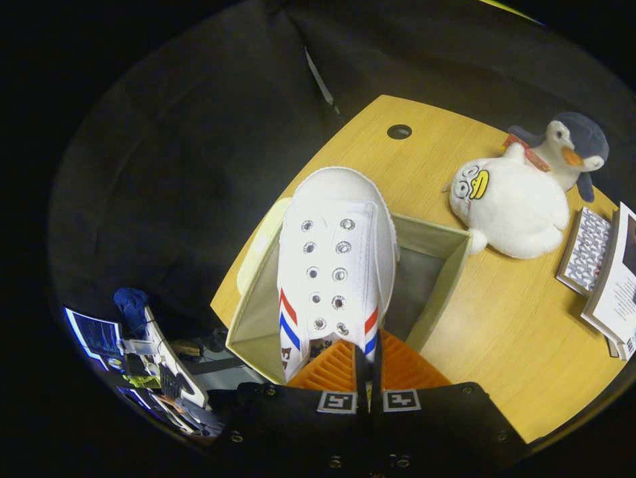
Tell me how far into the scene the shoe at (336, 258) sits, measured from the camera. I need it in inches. around 4.9 inches
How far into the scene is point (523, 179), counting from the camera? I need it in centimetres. around 17.9 centimetres
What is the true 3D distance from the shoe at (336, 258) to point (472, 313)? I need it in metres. around 0.288 metres
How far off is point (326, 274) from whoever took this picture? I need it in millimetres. around 125 millimetres
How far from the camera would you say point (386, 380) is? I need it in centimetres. around 7.5 centimetres
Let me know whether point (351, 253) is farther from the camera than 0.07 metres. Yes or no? yes
